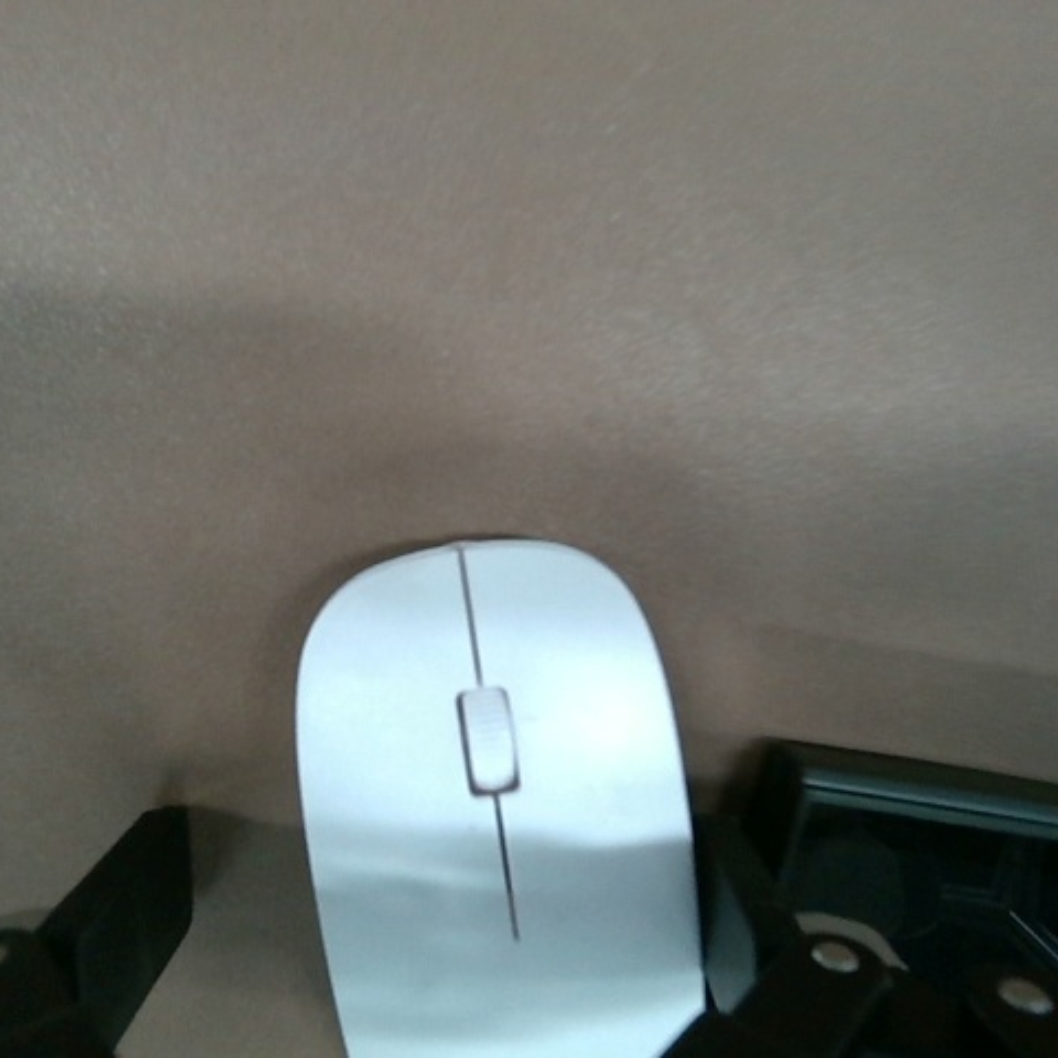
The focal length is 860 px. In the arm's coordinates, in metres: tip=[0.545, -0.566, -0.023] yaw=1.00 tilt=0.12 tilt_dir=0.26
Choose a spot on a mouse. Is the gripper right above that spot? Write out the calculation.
Mouse: at (488, 816)
Going straight down, the gripper lands at: (440, 861)
Gap right in the image ≈ 0.007 m
Gap up in the image ≈ 0.028 m
Image right, in the arm's axes = (cos(yaw), sin(yaw)) = (cos(1.00), sin(1.00)) = (0.540, 0.841)
Image up, in the arm's axes = (-sin(yaw), cos(yaw)) = (-0.841, 0.540)
Move = gap right * image right + gap up * image up = 0.007 * (0.540, 0.841) + 0.028 * (-0.841, 0.540) = (-0.020, 0.021) m
Goal = tip + move = (0.545, -0.566) + (-0.020, 0.021) = (0.525, -0.545) m
Distance to move = sqrt((-0.020)^2 + 0.021^2) = 0.029 m
Lined up (within 0.02 m)? 0.029 >= 0.02, so no
